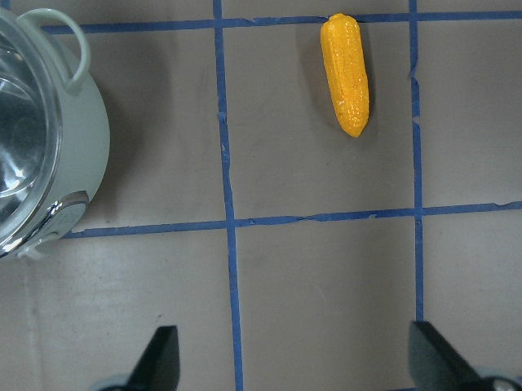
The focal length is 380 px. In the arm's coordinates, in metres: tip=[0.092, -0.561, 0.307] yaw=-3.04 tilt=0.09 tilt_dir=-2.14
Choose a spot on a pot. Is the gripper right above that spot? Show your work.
Pot: pixel (53, 114)
Spot straight below the gripper: (260, 237)
Error right in the image: about -0.176 m
Error up in the image: about 0.127 m
Image right, in the arm's axes = (cos(yaw), sin(yaw)) = (cos(-3.04), sin(-3.04)) = (-0.995, -0.101)
Image up, in the arm's axes = (-sin(yaw), cos(yaw)) = (0.101, -0.995)
Move = error right * image right + error up * image up = -0.176 * (-0.995, -0.101) + 0.127 * (0.101, -0.995) = (0.188, -0.109) m
New position = tip + move = (0.092, -0.561) + (0.188, -0.109) = (0.280, -0.670) m
Distance to move = sqrt(0.188^2 + (-0.109)^2) = 0.217 m
Lined up (within 0.02 m)? 0.217 >= 0.02, so no
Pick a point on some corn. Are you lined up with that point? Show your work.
Corn: pixel (341, 44)
Spot straight below the gripper: (260, 237)
Error right in the image: about 0.091 m
Error up in the image: about 0.217 m
Image right, in the arm's axes = (cos(yaw), sin(yaw)) = (cos(-3.04), sin(-3.04)) = (-0.995, -0.101)
Image up, in the arm's axes = (-sin(yaw), cos(yaw)) = (0.101, -0.995)
Move = error right * image right + error up * image up = 0.091 * (-0.995, -0.101) + 0.217 * (0.101, -0.995) = (-0.069, -0.225) m
New position = tip + move = (0.092, -0.561) + (-0.069, -0.225) = (0.023, -0.786) m
Distance to move = sqrt((-0.069)^2 + (-0.225)^2) = 0.235 m
Lined up (within 0.02 m)? 0.235 >= 0.02, so no
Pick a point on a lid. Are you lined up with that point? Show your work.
Lid: pixel (29, 124)
Spot straight below the gripper: (260, 237)
Error right in the image: about -0.239 m
Error up in the image: about 0.132 m
Image right, in the arm's axes = (cos(yaw), sin(yaw)) = (cos(-3.04), sin(-3.04)) = (-0.995, -0.101)
Image up, in the arm's axes = (-sin(yaw), cos(yaw)) = (0.101, -0.995)
Move = error right * image right + error up * image up = -0.239 * (-0.995, -0.101) + 0.132 * (0.101, -0.995) = (0.251, -0.107) m
New position = tip + move = (0.092, -0.561) + (0.251, -0.107) = (0.343, -0.668) m
Distance to move = sqrt(0.251^2 + (-0.107)^2) = 0.273 m
Lined up (within 0.02 m)? 0.273 >= 0.02, so no
